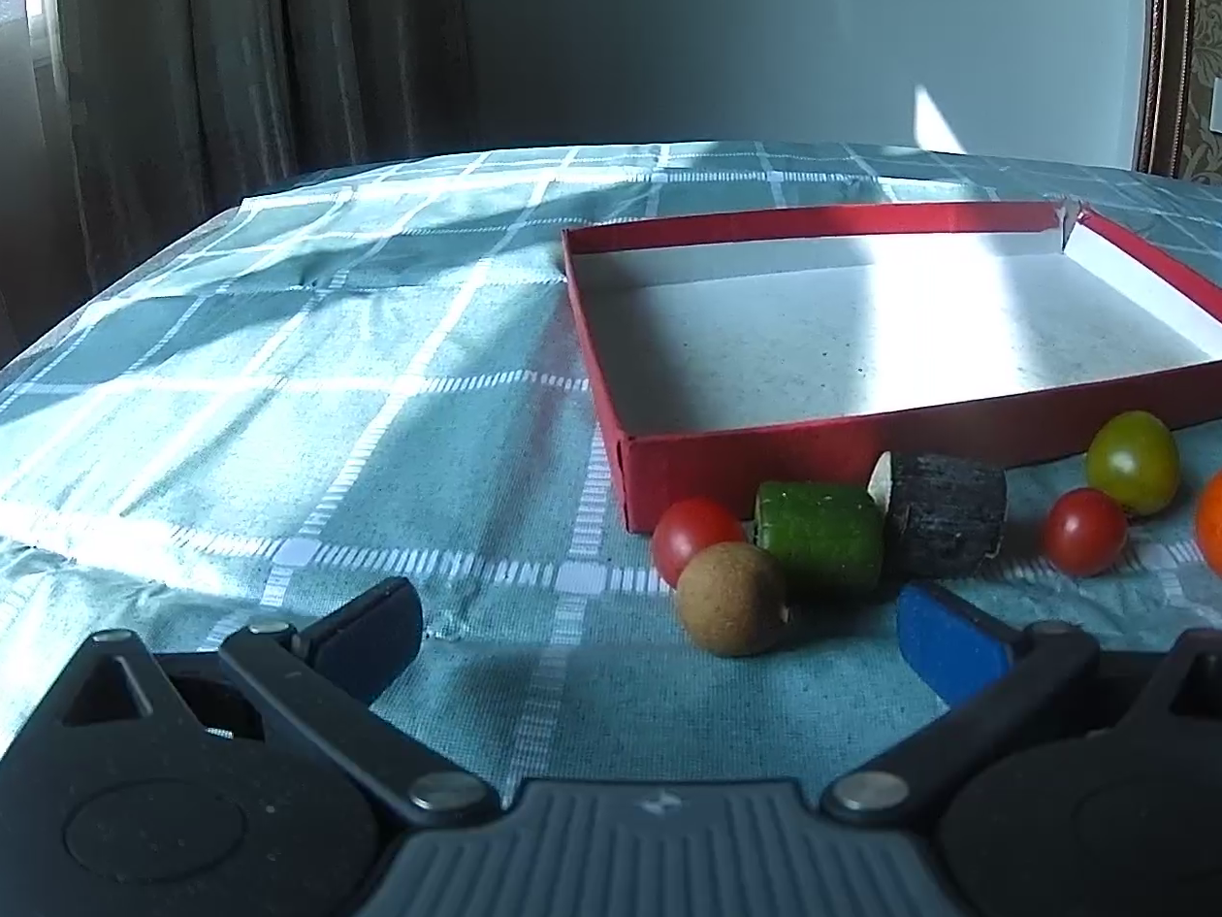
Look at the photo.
Query: Depth-wise, the red tomato located at <689, 527> or the shallow red box located at <754, 347>: which comes first?
Result: the red tomato
Query: I want to know how far the small brown round fruit located at <731, 588> is from the camera. Roughly is fine.
Result: 16 centimeters
Query: Test: the small brown round fruit located at <731, 588> width greater than 1.1 centimeters?
Result: yes
